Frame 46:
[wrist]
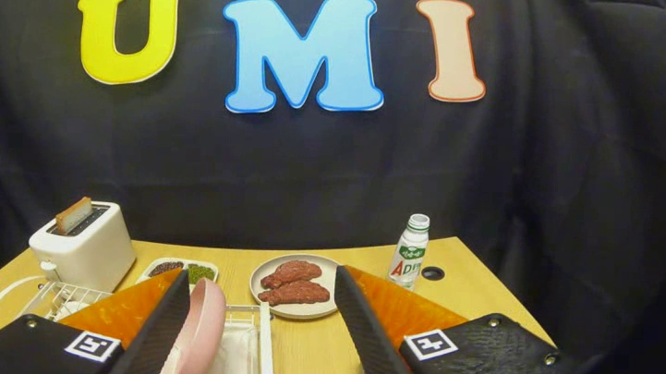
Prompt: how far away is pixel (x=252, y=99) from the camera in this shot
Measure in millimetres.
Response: The distance between the lens and pixel (x=252, y=99) is 602 millimetres.

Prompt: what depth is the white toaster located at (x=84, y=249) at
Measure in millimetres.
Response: Relative to the camera, the white toaster located at (x=84, y=249) sits at a depth of 375 millimetres.

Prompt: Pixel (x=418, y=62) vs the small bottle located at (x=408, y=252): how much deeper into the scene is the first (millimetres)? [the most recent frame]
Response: Depth-wise, pixel (x=418, y=62) exceeds the small bottle located at (x=408, y=252) by 123 millimetres.

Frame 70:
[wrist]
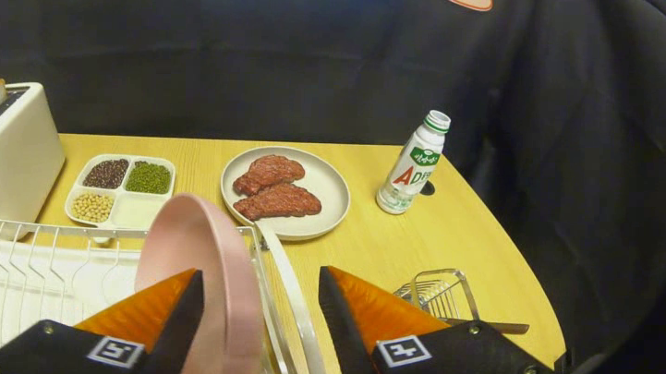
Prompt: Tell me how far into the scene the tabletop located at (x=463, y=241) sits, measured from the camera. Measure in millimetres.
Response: In this image, the depth of the tabletop located at (x=463, y=241) is roughly 498 millimetres.

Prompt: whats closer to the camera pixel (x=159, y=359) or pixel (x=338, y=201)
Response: Between pixel (x=159, y=359) and pixel (x=338, y=201), the lens is nearest to pixel (x=159, y=359).

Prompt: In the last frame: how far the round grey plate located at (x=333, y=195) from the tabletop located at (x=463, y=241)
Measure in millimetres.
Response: The distance from the round grey plate located at (x=333, y=195) to the tabletop located at (x=463, y=241) is 253 millimetres.

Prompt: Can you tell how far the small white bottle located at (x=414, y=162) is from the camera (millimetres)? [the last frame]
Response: From where the picture was taken, the small white bottle located at (x=414, y=162) is about 437 millimetres away.

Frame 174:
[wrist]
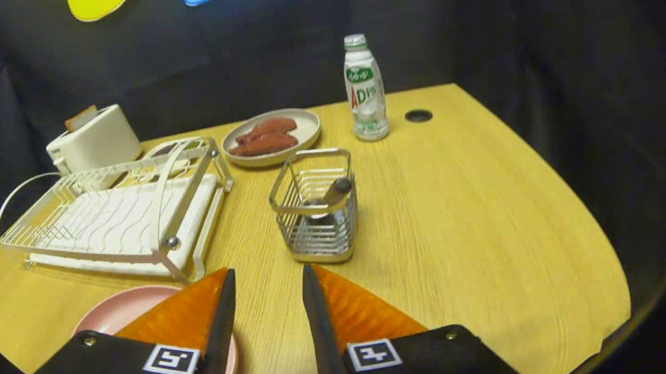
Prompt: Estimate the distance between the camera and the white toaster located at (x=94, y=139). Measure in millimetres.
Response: Looking through the camera, the white toaster located at (x=94, y=139) is about 490 millimetres away.

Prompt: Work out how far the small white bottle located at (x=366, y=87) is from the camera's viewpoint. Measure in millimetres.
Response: The z-distance from the camera to the small white bottle located at (x=366, y=87) is 458 millimetres.

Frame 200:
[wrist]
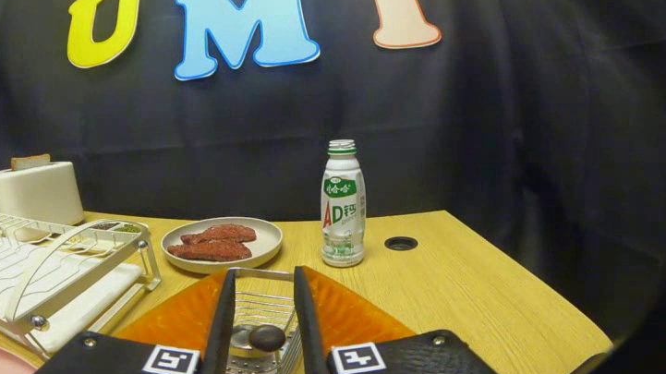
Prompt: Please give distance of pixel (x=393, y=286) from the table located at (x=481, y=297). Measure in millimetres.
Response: Taking depth into account, pixel (x=393, y=286) and the table located at (x=481, y=297) are 116 millimetres apart.

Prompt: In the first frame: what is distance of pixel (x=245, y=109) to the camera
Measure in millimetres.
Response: From the lens, pixel (x=245, y=109) is about 608 millimetres away.

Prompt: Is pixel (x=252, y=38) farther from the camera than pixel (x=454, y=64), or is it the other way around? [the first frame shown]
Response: Seen from the camera, of pixel (x=252, y=38) and pixel (x=454, y=64) the further one is pixel (x=454, y=64).

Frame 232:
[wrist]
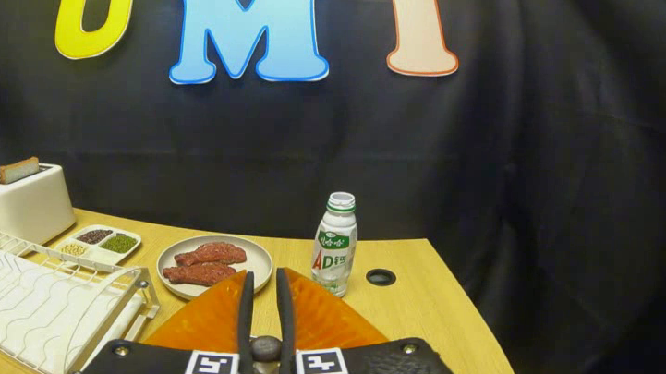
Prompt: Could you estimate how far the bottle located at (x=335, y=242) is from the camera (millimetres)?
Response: The distance between the lens and the bottle located at (x=335, y=242) is 403 millimetres.

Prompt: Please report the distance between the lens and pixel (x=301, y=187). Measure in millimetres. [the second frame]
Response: In camera coordinates, pixel (x=301, y=187) has a depth of 468 millimetres.

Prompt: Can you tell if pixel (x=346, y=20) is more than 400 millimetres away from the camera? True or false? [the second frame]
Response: true

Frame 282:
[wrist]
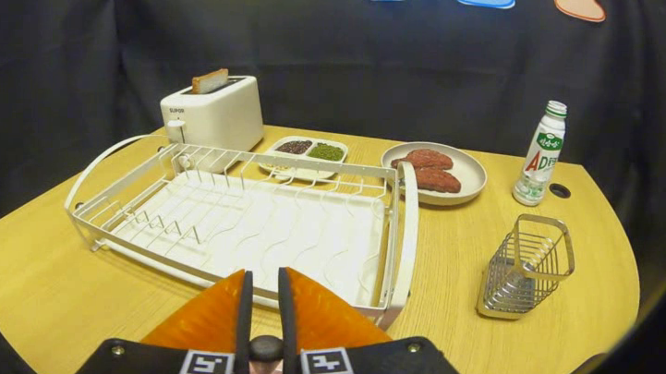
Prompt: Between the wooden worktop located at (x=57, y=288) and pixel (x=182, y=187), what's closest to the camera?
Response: Weighing the wooden worktop located at (x=57, y=288) against pixel (x=182, y=187) for camera distance, the nearer is the wooden worktop located at (x=57, y=288).

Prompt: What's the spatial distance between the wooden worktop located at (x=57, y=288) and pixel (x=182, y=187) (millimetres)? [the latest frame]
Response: A string stretched from the wooden worktop located at (x=57, y=288) to pixel (x=182, y=187) would measure 287 millimetres.

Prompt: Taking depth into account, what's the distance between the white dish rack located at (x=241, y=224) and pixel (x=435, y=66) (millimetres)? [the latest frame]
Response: Measured in 3D, the distance from the white dish rack located at (x=241, y=224) to pixel (x=435, y=66) is 546 millimetres.

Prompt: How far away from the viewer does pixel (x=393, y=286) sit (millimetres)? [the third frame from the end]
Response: The range from the camera to pixel (x=393, y=286) is 361 millimetres.

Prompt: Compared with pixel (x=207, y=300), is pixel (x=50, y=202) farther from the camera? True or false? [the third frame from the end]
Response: true

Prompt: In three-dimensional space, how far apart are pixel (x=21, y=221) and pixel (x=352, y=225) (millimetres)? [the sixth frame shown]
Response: Measured in 3D, the distance from pixel (x=21, y=221) to pixel (x=352, y=225) is 612 millimetres.

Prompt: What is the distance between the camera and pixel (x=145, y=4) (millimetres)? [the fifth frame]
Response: The distance between the camera and pixel (x=145, y=4) comes out to 464 millimetres.

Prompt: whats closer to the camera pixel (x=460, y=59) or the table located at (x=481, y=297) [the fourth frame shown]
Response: Of the table located at (x=481, y=297) and pixel (x=460, y=59), the one nearer the lens is the table located at (x=481, y=297).

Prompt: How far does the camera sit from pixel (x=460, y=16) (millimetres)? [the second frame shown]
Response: In camera coordinates, pixel (x=460, y=16) has a depth of 523 millimetres.

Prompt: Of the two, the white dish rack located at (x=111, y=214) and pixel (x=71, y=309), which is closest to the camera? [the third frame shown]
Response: From the camera's viewpoint, the closer of the white dish rack located at (x=111, y=214) and pixel (x=71, y=309) is pixel (x=71, y=309).

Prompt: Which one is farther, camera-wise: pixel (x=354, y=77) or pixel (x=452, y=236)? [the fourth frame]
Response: Of pixel (x=354, y=77) and pixel (x=452, y=236), the one with the larger depth is pixel (x=354, y=77).

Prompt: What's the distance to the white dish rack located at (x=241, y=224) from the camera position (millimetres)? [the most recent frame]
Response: Relative to the camera, the white dish rack located at (x=241, y=224) sits at a depth of 402 millimetres.

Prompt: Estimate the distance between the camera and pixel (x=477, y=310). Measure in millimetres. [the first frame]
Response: Pixel (x=477, y=310) appears at a camera distance of 507 millimetres.

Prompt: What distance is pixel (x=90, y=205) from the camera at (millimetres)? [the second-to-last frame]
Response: By my estimate, pixel (x=90, y=205) is 602 millimetres from the camera.

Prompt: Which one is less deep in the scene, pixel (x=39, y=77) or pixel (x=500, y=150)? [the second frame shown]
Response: Of pixel (x=500, y=150) and pixel (x=39, y=77), the one nearer the lens is pixel (x=39, y=77).

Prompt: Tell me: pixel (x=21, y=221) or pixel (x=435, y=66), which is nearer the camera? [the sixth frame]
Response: Looking at pixel (x=21, y=221) and pixel (x=435, y=66), what sits nearer the lens is pixel (x=21, y=221).

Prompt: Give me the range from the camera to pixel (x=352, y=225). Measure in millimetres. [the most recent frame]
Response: Along the camera's viewing axis, pixel (x=352, y=225) is 410 millimetres out.

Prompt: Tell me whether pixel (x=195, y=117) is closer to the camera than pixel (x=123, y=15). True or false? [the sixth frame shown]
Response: true

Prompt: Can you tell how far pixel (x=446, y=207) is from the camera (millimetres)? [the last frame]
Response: Pixel (x=446, y=207) appears at a camera distance of 478 millimetres.

